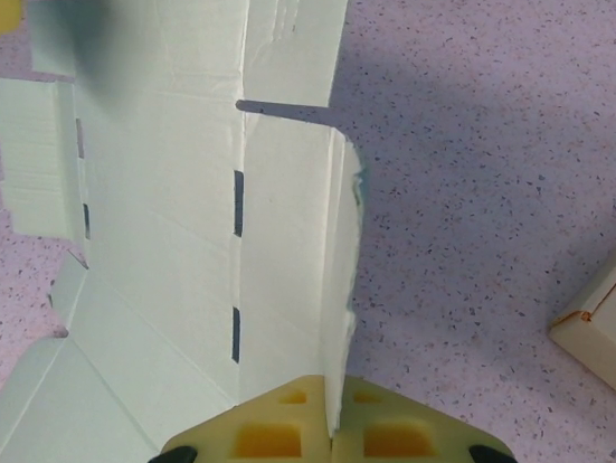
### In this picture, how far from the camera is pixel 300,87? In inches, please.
3.9 inches

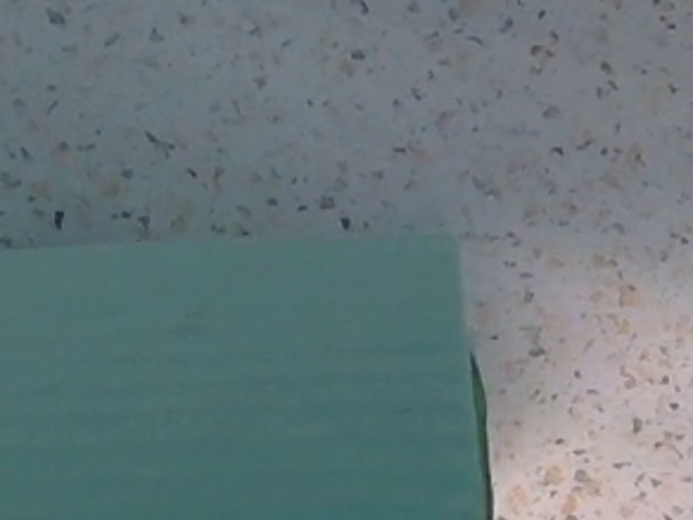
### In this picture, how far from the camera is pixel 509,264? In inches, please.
7.6 inches

